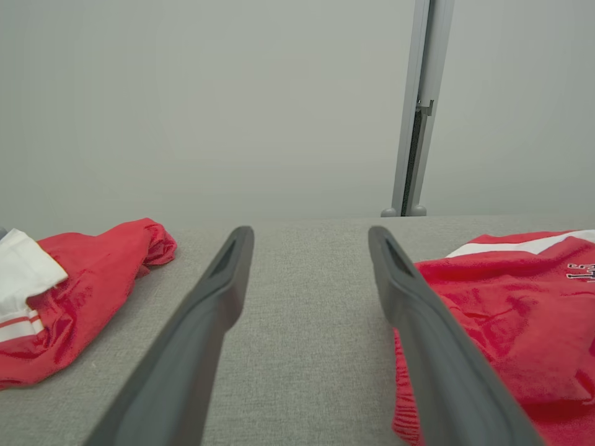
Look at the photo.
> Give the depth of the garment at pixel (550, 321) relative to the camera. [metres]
The depth is 0.172 meters.
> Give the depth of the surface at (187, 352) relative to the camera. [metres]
The depth is 0.064 meters.
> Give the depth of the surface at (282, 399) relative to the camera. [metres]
The depth is 0.207 meters.
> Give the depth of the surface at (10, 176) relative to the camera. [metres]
The depth is 0.686 meters.
